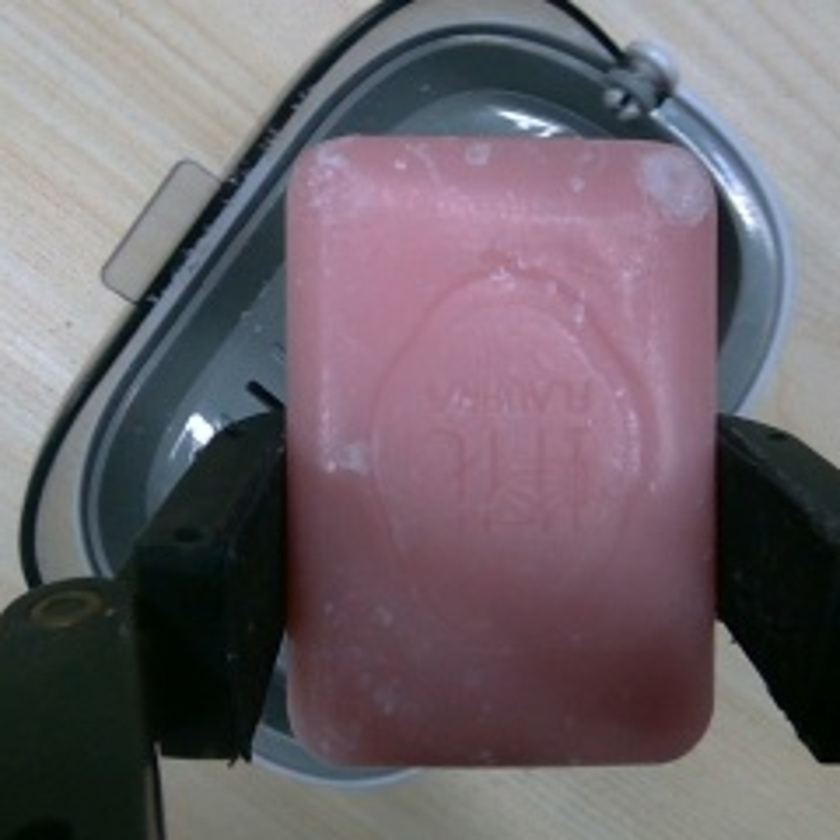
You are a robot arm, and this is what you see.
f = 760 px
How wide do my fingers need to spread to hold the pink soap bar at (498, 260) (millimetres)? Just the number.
45
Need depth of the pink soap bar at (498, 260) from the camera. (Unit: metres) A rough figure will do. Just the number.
0.08
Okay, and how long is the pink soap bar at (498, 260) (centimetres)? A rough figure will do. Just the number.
7
